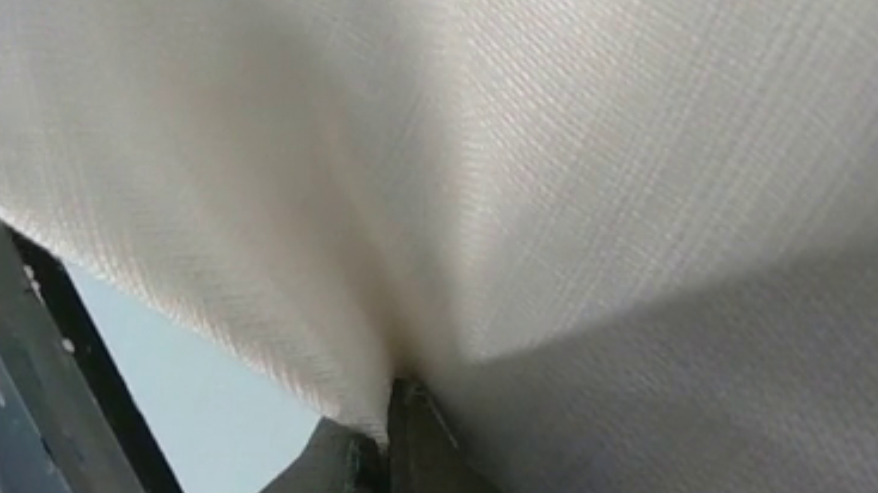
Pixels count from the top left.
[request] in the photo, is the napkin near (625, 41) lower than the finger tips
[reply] No.
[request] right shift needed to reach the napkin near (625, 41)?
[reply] Yes.
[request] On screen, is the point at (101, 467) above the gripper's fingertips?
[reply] No.
